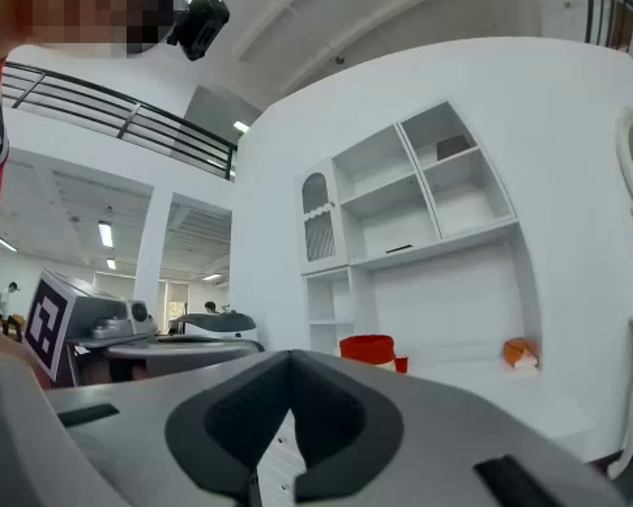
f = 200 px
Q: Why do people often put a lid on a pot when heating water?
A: A lid keeps heat and steam in, so the water boils sooner.
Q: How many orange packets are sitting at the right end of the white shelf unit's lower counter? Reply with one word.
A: One
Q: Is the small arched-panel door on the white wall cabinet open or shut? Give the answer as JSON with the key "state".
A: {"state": "shut"}
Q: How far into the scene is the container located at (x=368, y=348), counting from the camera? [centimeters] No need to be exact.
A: 56 cm
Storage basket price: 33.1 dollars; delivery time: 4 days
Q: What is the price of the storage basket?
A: The storage basket costs 33.1 dollars.
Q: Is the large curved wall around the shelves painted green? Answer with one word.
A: No
